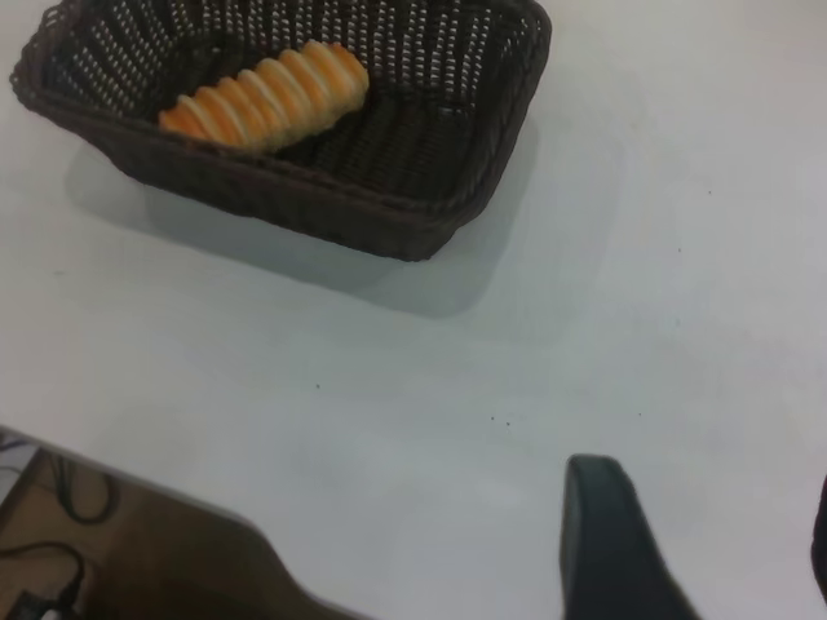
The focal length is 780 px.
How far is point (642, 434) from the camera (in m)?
0.458
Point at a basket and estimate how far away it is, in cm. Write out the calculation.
Location: (389, 220)
Opposite edges: (66, 130), (520, 130)
Size in the image = 520 - 66 = 454 px
Actual size ≈ 26.4 cm
Depth = focal length * actual size / size in the image = 780 * 26.4 / 454 = 45.4 cm
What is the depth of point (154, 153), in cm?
45.2
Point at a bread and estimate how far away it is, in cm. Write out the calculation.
Location: (265, 97)
Opposite edges: (251, 70), (284, 146)
Size in the image = sqrt((284 - 251)^2 + (146 - 70)^2) = 83 px
Actual size ≈ 5.3 cm
Depth = focal length * actual size / size in the image = 780 * 5.3 / 83 = 49.8 cm
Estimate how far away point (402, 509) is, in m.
0.435
